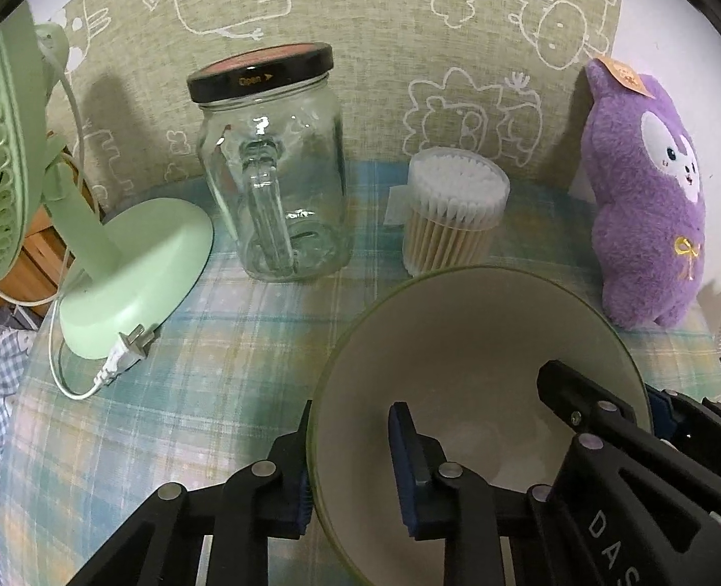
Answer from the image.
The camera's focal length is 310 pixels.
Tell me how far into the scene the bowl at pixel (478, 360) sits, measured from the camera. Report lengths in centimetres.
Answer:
Roughly 13.1 centimetres.
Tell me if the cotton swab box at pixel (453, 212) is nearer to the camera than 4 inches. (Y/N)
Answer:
N.
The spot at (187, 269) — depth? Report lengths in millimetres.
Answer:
Roughly 207 millimetres.
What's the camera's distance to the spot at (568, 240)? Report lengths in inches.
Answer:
Roughly 9.1 inches.
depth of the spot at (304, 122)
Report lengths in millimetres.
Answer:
Roughly 123 millimetres.
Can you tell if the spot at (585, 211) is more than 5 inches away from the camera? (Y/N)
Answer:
Y.
